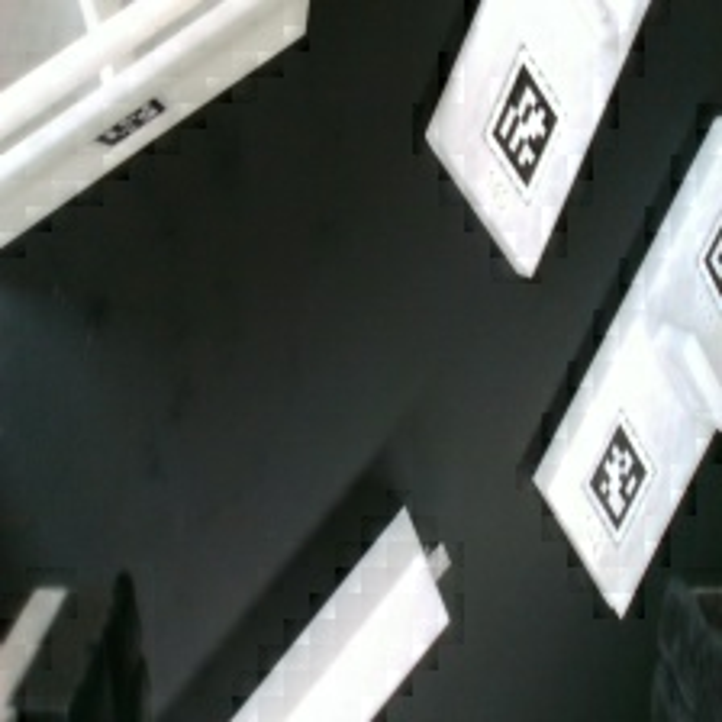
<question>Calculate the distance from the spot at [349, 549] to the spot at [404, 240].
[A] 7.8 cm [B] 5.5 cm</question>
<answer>A</answer>
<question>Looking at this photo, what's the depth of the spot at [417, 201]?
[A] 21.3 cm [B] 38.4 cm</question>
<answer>A</answer>
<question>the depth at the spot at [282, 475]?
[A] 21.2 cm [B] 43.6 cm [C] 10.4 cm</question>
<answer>A</answer>
